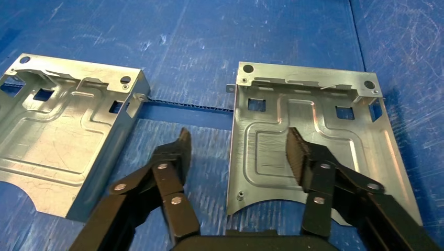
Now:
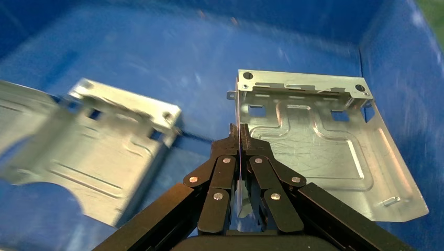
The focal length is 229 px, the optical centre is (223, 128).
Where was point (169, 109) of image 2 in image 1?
[129, 73]
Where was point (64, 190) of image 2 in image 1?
[11, 186]
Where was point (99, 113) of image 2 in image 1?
[50, 93]
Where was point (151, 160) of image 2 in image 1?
[113, 137]
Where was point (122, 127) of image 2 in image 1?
[77, 105]
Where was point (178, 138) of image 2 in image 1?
[145, 107]
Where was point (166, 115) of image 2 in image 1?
[125, 81]
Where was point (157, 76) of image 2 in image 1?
[116, 43]
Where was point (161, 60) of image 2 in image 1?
[119, 26]
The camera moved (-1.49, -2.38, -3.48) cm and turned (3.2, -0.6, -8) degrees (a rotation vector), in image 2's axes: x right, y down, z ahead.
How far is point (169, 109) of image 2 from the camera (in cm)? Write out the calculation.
Match in image 1: (129, 73)
Lens distortion: small
Corrected for the turn = (129, 73) rotated by (-3.2, 0.6, 8) degrees = (141, 74)
Parallax in y = 74 − 109 = -35 px
Pixels from centre = 74 − 128 = -54 px
Depth = (focal length × move down − pixels from centre × move ahead) ÷ parallax = (229 × (-2.38) − (-54) × (-3.48)) ÷ (-35) = (-545.02 − 187.92) ÷ (-35) = -732.94 ÷ (-35) = 20.9 cm
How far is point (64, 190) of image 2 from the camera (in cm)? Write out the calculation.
Match in image 1: (11, 186)
Lens distortion: small
Corrected for the turn = (11, 186) rotated by (-3.2, 0.6, 8) degrees = (6, 169)
Parallax in x = 6 − 64 = -58 px
Pixels from centre = 6 − 223 = -217 px
Depth = (focal length × move right − pixels from centre × move ahead) ÷ parallax = (229 × (-1.49) − (-217) × (-3.48)) ÷ (-58) = (-341.21 − 755.16) ÷ (-58) = -1096.37 ÷ (-58) = 18.9 cm
